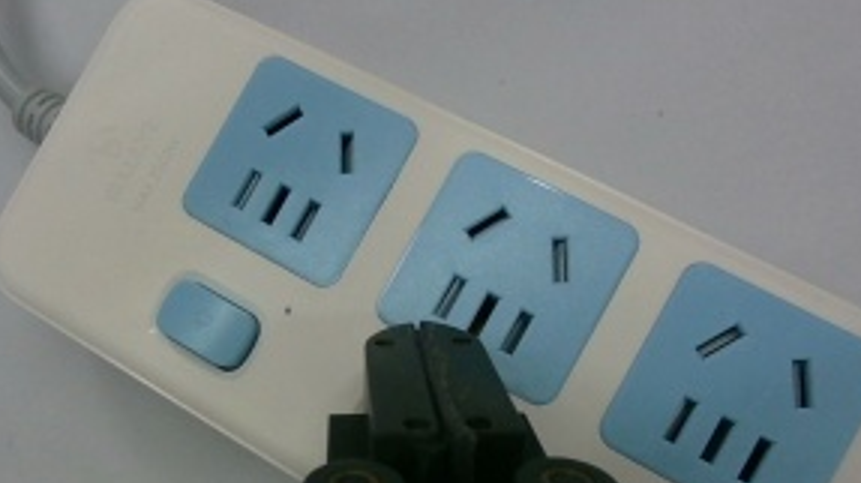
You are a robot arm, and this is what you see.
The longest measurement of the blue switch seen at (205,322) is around 18 mm.
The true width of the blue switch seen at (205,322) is 11 mm.
